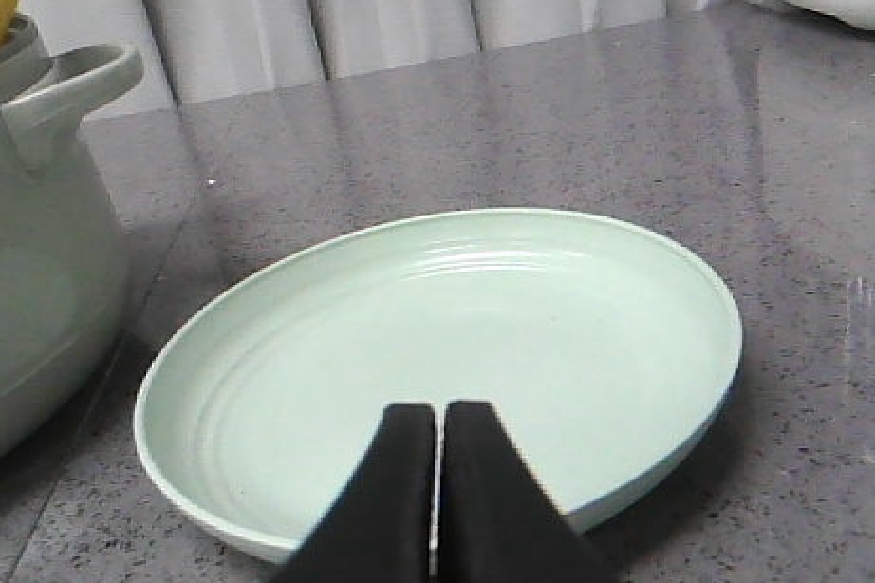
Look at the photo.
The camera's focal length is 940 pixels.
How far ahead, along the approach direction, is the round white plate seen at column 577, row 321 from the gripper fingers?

Something like 212 mm.

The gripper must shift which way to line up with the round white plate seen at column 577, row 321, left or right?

Should be right.

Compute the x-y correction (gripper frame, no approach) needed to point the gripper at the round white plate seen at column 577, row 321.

The gripper should go 53 mm right and 82 mm down.

